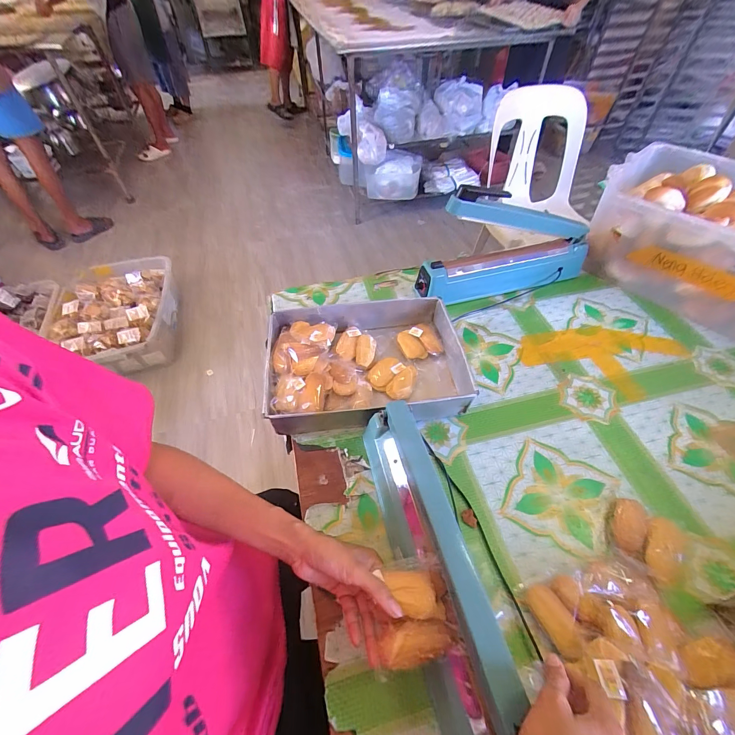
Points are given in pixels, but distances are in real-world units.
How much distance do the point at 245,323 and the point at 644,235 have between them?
60.21 inches

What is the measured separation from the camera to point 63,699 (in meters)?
0.158

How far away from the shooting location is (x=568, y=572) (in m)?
0.427

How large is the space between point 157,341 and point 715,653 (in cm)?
167.8

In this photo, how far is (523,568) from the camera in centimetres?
45.0

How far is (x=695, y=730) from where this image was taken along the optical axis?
328 millimetres

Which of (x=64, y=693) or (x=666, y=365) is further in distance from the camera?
(x=666, y=365)

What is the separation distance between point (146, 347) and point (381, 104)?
1829mm

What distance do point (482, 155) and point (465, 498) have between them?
2275 mm

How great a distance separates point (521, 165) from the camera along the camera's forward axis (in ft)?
4.533

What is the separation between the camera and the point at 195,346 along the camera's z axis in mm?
1580

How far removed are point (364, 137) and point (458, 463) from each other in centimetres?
187.8

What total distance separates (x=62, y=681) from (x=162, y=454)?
0.247m

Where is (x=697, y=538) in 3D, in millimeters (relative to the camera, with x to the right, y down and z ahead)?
(465, 241, 468)

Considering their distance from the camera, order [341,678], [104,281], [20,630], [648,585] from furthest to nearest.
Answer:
[104,281], [648,585], [341,678], [20,630]

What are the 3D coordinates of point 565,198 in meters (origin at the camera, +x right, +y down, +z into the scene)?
(0.874, -0.747, 1.465)

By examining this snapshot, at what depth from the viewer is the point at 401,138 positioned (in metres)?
1.850

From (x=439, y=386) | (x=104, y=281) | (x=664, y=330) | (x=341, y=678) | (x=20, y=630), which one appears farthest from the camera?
(x=104, y=281)

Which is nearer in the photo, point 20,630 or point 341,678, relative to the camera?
point 20,630

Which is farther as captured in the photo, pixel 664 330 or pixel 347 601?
pixel 664 330

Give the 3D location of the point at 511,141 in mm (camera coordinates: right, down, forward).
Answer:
(782, -1228, 1801)

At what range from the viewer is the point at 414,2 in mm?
1779

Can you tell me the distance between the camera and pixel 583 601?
0.407 m
